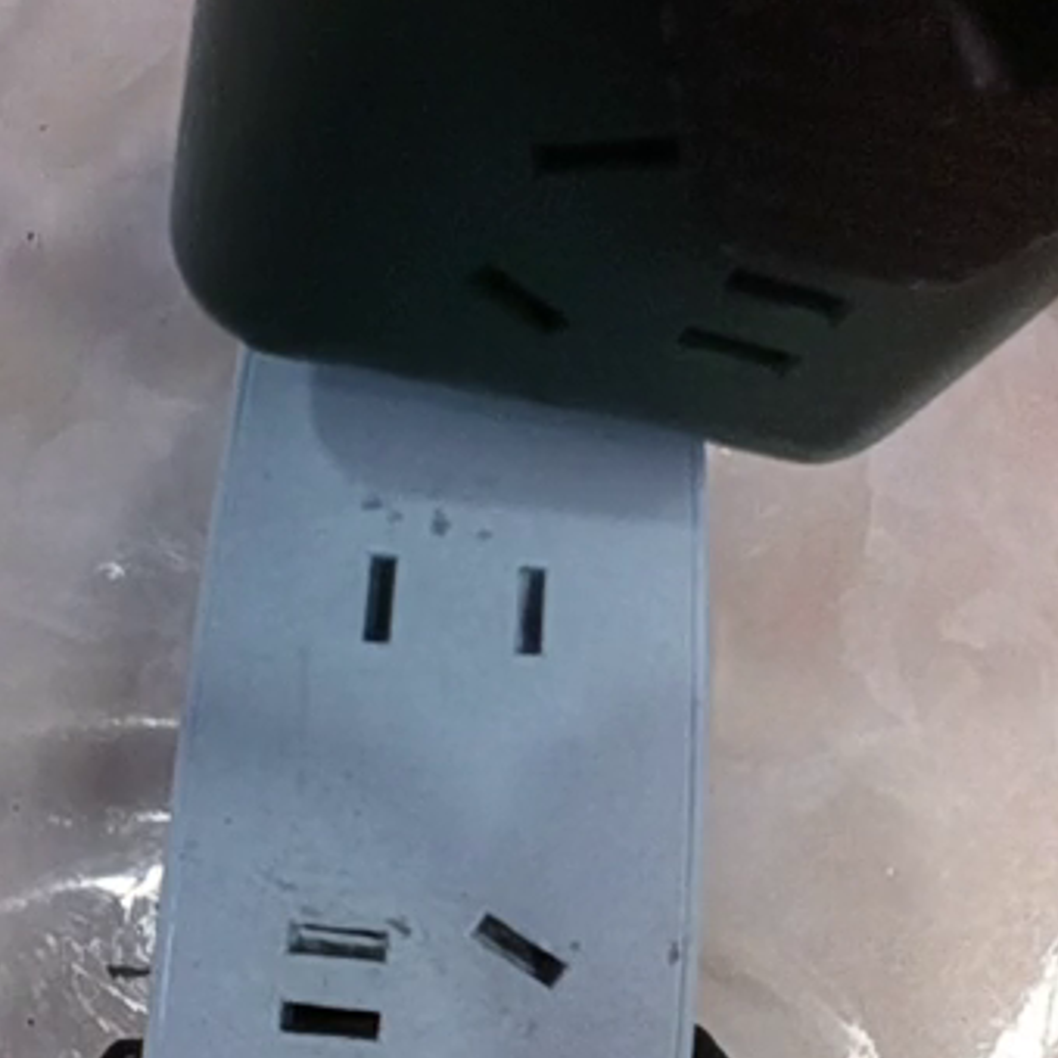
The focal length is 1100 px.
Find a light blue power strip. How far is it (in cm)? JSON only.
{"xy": [418, 1053], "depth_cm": 7.9}
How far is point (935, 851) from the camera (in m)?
0.108
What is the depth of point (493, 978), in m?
0.081
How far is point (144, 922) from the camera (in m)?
0.110
